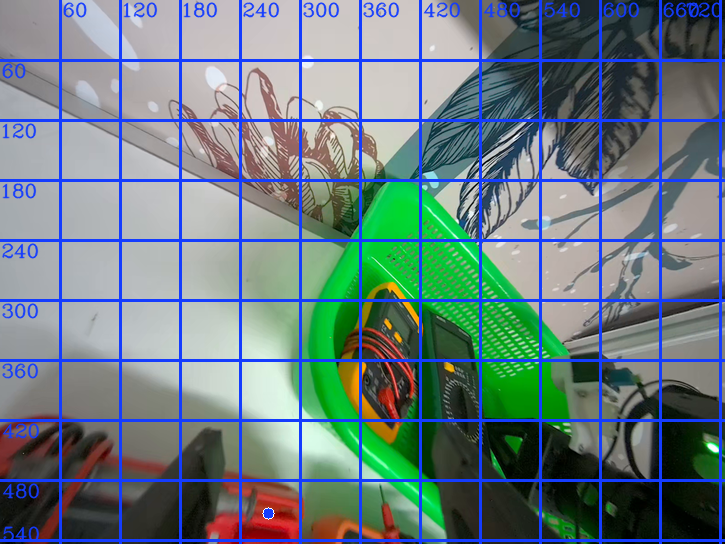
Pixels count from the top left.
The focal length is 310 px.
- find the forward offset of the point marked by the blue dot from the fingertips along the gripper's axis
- around 0.030 m
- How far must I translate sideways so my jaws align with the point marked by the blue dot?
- left by 0.034 m
